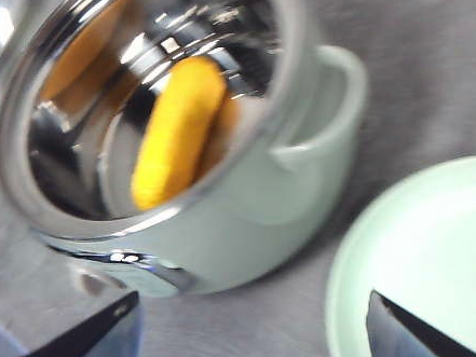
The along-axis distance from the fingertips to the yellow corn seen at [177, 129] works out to 0.234 m.
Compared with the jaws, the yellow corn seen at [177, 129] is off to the left.
